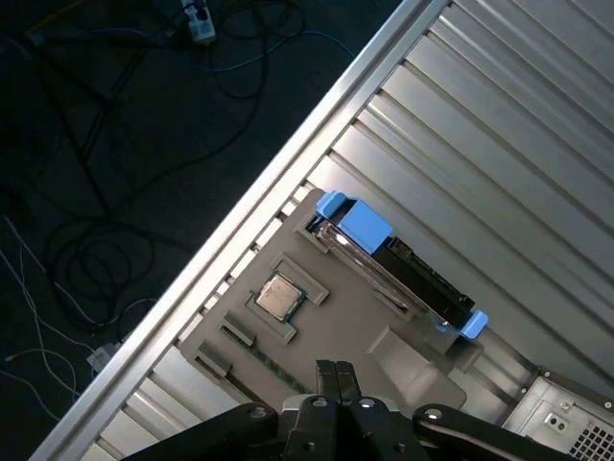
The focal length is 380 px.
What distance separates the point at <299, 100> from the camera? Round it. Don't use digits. One hundred twenty centimetres.
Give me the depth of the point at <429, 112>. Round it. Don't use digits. Thirty-eight centimetres.
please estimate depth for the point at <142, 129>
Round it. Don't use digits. One hundred seventeen centimetres.
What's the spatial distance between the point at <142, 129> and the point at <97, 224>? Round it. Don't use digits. Thirty-three centimetres.
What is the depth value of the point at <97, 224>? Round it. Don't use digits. One hundred seventeen centimetres.
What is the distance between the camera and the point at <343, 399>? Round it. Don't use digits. Twelve centimetres.
